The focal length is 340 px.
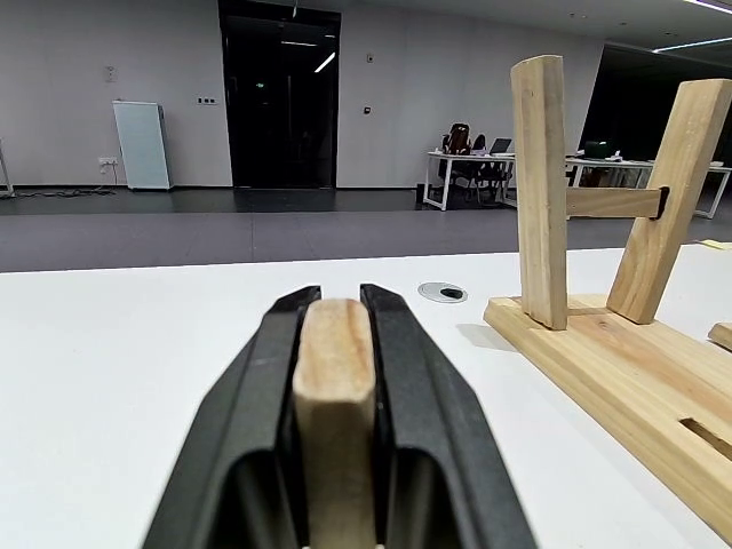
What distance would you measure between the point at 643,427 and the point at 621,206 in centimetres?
18.2

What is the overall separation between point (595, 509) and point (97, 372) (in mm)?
301

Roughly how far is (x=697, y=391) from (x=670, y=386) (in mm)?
15

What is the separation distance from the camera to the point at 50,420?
0.20 m

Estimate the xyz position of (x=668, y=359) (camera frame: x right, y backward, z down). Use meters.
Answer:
(0.227, -0.256, 0.054)

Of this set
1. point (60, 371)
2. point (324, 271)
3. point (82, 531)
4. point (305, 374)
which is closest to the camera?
point (305, 374)

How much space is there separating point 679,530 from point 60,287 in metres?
0.50

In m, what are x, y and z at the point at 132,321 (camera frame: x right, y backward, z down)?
(-0.196, -0.297, 0.030)

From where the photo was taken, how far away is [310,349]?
0.224ft

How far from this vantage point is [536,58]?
249mm

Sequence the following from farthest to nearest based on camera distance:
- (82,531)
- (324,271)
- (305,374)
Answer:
(324,271), (82,531), (305,374)

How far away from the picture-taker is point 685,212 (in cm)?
28.8

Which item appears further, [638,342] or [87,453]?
[638,342]

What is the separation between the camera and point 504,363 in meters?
0.27

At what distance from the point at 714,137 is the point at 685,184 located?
38mm

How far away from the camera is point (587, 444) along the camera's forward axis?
0.654 feet

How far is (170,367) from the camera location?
24.4 cm

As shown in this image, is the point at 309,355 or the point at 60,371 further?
the point at 60,371

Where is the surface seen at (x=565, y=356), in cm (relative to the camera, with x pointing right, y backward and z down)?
(15.2, -25.7, 5.2)

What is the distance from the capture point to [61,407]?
204mm

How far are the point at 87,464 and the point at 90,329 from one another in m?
0.15

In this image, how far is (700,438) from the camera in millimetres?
182

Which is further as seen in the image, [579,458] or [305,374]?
[579,458]
